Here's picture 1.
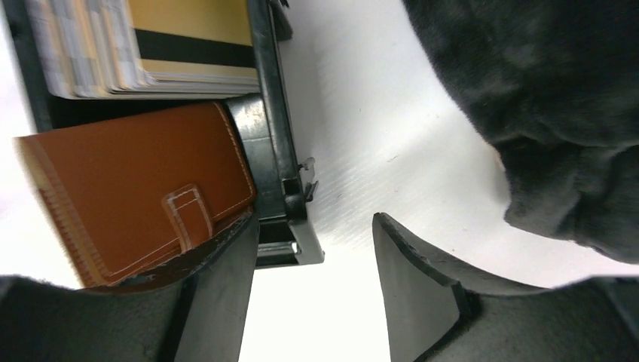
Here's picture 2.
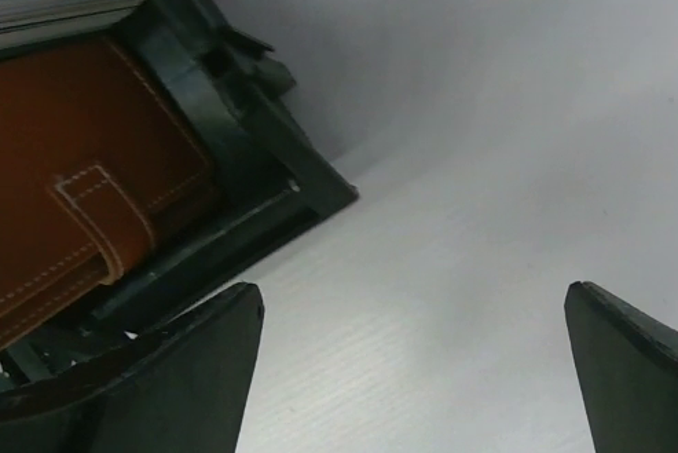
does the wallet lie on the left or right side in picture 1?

left

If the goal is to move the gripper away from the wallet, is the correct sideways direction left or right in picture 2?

right

